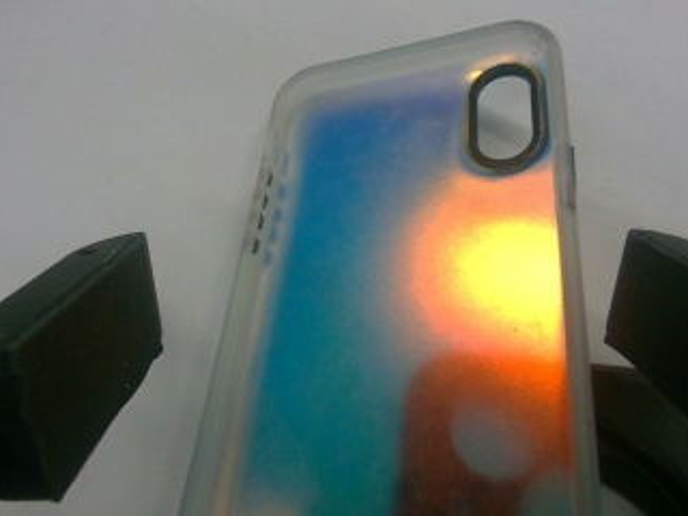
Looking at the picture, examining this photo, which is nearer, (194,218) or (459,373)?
(459,373)

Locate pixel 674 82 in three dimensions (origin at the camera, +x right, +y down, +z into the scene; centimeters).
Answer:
(9.8, -5.2, 13.6)

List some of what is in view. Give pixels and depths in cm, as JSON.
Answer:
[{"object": "phone case", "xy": [411, 312], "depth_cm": 8.8}]

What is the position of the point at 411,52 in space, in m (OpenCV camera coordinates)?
(0.021, -0.063, 0.142)

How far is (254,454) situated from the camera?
3.44 inches

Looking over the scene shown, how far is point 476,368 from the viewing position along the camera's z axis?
0.081 m

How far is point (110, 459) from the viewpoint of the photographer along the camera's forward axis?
10.7cm

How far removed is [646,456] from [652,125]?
0.307 ft

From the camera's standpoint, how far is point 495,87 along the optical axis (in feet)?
0.457

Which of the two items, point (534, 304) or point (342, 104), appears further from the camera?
point (342, 104)

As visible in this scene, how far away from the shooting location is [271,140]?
0.447 ft

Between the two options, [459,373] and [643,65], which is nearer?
[459,373]

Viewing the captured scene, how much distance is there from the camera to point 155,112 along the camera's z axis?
146 millimetres

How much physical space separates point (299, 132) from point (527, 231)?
0.234 ft

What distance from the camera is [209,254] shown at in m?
0.126

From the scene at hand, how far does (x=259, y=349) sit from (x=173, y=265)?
45 mm

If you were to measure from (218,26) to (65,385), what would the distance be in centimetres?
13.5

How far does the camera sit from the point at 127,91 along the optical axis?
0.151 meters
